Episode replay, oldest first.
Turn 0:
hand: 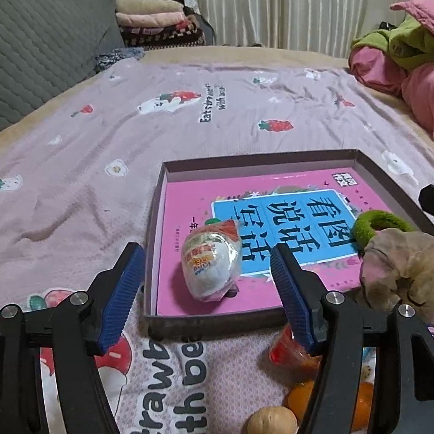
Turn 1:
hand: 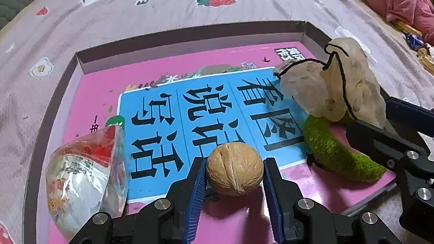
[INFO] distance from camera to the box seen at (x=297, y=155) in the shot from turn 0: 35 cm
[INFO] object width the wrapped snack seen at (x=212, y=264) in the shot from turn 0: 5 cm
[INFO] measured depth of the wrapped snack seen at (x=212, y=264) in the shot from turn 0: 18 cm
